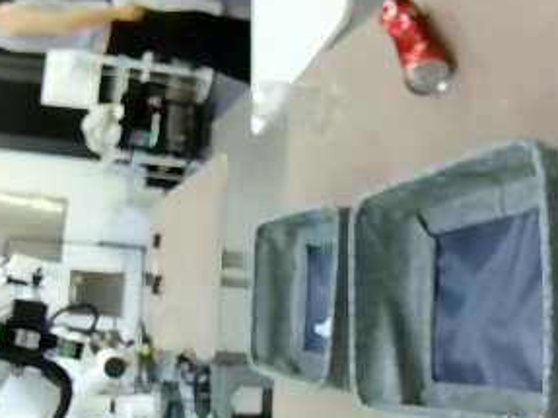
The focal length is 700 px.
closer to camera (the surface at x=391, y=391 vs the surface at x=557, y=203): The surface at x=557, y=203.
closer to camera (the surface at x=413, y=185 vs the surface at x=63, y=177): The surface at x=413, y=185.
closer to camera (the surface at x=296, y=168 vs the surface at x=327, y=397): The surface at x=327, y=397.
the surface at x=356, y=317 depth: 71.9 cm.
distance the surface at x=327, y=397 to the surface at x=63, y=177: 539.8 cm.
